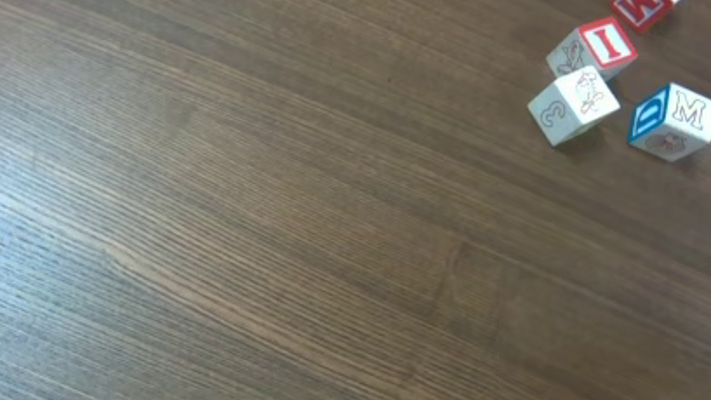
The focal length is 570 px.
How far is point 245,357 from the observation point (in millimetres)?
262

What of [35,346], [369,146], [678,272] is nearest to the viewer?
[35,346]

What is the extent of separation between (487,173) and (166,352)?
8.03 inches

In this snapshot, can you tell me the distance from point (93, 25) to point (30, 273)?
0.468ft

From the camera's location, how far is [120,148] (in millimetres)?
281

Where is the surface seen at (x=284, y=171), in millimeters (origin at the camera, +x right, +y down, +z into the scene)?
(-39, -15, 302)

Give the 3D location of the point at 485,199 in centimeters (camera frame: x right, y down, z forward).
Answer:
(7.2, 0.0, 33.2)

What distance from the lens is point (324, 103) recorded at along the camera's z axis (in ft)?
1.066

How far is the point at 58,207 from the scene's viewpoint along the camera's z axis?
26.0 cm

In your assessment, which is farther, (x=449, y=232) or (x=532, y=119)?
(x=532, y=119)

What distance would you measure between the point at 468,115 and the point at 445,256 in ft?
0.295

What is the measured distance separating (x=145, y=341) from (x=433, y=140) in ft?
0.636

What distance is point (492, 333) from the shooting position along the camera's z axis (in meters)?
0.304

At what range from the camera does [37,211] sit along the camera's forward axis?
257 millimetres

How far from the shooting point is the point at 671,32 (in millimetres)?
423

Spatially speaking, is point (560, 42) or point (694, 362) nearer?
point (694, 362)

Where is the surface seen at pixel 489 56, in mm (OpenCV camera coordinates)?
(81, -88, 371)

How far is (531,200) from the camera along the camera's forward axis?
34.0cm

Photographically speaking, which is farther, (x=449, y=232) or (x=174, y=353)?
(x=449, y=232)

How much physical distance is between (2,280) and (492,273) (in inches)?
9.80

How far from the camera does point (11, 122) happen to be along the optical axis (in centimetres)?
26.9

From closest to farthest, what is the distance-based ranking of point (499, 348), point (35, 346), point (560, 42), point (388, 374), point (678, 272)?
point (35, 346)
point (388, 374)
point (499, 348)
point (678, 272)
point (560, 42)

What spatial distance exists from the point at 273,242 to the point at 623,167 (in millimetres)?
222
